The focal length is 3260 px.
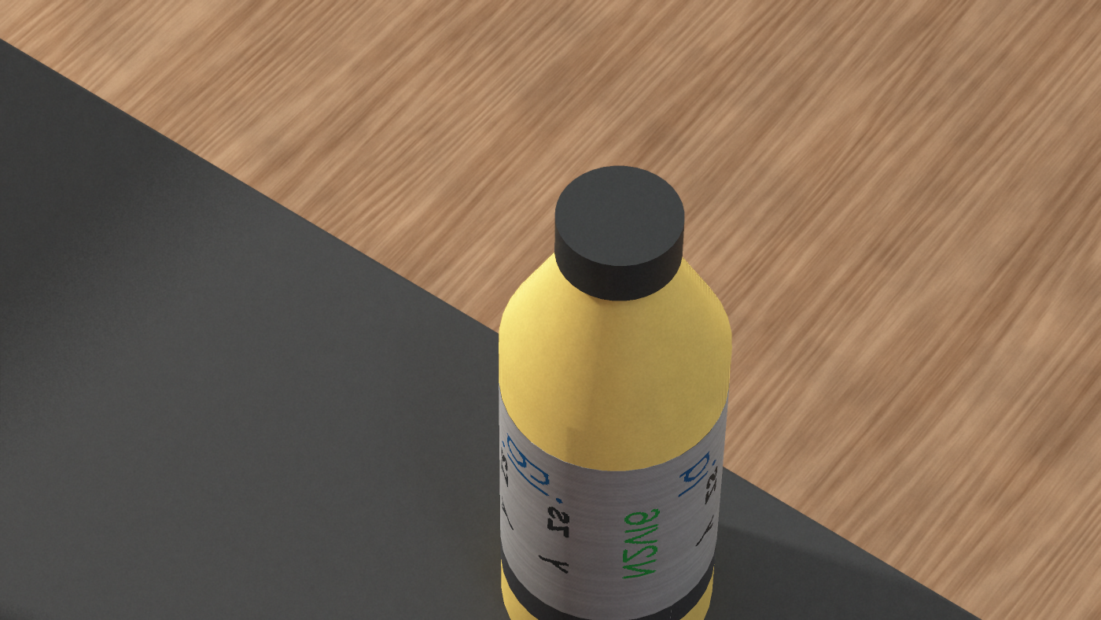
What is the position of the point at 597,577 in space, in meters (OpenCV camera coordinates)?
(0.012, 0.067, 0.822)

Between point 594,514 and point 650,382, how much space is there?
0.048 meters

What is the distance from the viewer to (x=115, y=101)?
2216 mm

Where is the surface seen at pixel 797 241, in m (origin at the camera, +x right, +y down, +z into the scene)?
(0.162, -0.045, 2.144)

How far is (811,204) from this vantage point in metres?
2.163

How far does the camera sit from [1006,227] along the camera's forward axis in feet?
7.060

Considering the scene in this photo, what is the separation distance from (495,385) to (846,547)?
0.360 feet

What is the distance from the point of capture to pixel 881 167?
2.183 metres

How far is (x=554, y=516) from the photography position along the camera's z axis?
80.7 cm

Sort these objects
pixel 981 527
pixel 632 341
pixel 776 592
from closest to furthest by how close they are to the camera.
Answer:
pixel 632 341
pixel 776 592
pixel 981 527

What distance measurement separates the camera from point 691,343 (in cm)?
77.1

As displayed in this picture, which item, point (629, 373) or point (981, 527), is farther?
point (981, 527)

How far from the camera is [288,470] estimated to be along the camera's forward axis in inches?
35.29

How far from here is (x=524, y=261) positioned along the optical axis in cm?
213.2

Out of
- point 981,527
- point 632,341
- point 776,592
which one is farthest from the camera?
point 981,527

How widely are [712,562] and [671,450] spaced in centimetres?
7.8

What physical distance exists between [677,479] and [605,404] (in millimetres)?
37

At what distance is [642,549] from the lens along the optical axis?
813 mm

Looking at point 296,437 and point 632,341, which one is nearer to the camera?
point 632,341

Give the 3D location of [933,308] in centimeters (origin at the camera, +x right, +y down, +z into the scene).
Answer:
(24.7, -0.1, 211.0)

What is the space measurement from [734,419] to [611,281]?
4.308 ft
